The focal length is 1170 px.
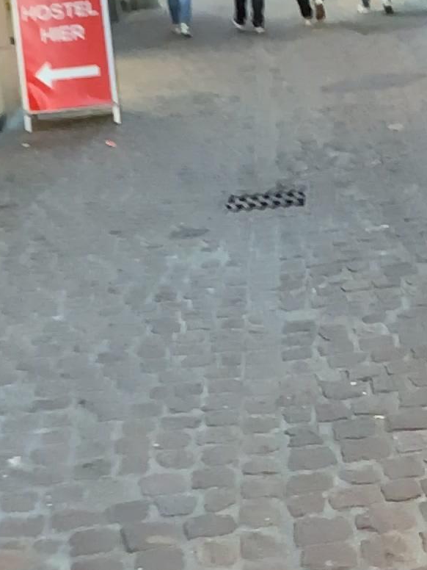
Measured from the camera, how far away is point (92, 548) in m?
2.39

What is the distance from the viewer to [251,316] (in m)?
3.64

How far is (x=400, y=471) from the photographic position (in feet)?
8.35

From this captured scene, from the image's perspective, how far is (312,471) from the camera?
2617 mm

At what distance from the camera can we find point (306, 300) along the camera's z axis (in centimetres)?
372

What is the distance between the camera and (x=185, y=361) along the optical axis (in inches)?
132

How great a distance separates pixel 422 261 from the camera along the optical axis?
12.9 feet
